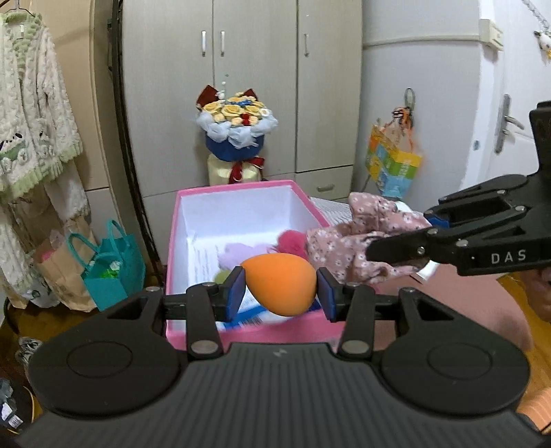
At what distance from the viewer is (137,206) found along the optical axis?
76.4 cm

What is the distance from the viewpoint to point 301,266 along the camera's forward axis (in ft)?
0.461

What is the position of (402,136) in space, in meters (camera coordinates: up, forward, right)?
(0.286, 0.862, 0.471)

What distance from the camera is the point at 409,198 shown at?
0.930 meters

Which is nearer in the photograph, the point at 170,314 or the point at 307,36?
the point at 170,314

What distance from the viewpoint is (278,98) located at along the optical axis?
98.3 cm

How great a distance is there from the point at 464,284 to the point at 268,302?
16.38 inches

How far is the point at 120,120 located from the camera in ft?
2.040

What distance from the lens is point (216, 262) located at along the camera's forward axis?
1.350 feet

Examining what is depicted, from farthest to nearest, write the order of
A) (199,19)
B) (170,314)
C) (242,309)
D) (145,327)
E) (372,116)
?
(372,116) → (199,19) → (242,309) → (170,314) → (145,327)

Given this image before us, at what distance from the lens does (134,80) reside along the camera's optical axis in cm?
74.2

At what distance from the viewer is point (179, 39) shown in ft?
2.404

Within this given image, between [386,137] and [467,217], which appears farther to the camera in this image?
[386,137]

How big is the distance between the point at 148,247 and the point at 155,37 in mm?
779

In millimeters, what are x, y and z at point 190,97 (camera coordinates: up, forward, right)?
(429, 858, -327)

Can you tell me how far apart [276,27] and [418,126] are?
67.2cm

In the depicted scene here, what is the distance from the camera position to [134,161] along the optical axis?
0.885 meters

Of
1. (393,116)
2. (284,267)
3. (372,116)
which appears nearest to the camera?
(284,267)

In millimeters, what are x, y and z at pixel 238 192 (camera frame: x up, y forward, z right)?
(34, 434, -66)

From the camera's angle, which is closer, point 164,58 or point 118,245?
point 164,58

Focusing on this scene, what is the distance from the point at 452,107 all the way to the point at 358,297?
0.863 meters

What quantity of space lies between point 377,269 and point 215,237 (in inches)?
14.03

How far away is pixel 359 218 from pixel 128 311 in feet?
0.496
